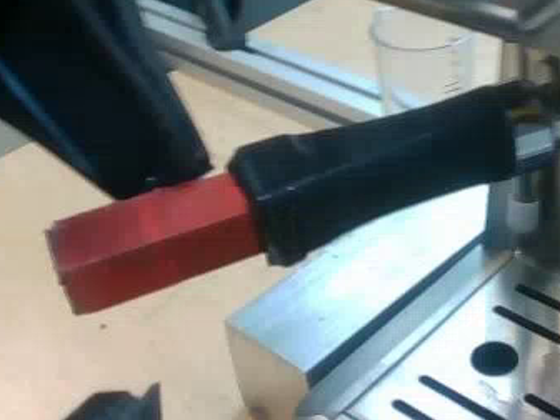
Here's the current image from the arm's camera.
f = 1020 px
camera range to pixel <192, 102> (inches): 27.6
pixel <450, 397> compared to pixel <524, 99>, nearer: pixel <524, 99>
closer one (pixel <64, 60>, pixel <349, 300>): pixel <64, 60>
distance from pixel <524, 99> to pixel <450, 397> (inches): 5.7
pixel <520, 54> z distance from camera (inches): 14.4
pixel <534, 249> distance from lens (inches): 16.8
